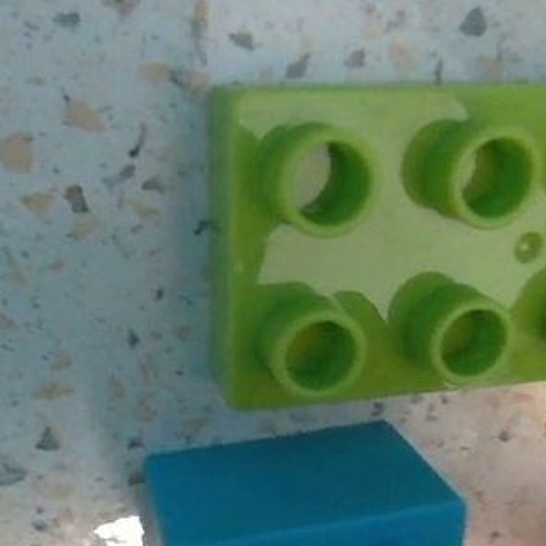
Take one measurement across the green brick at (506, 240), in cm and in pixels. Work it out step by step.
True size ≈ 3.0 cm
Edge pixels: (505, 86), (507, 382)
Size in the image = √((507 - 505)² + (382 - 86)²) = 296 px
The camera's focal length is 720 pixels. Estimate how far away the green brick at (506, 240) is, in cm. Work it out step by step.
Depth = focal length · true size / size in the image = 720 · 3.0 / 296 = 7.3 cm
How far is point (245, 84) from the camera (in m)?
0.071
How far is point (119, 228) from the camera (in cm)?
7.4
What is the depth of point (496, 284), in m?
0.074
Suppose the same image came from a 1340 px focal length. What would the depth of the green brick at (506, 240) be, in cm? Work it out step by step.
Depth = focal length · true size / size in the image = 1340 · 3.0 / 296 = 13.6 cm
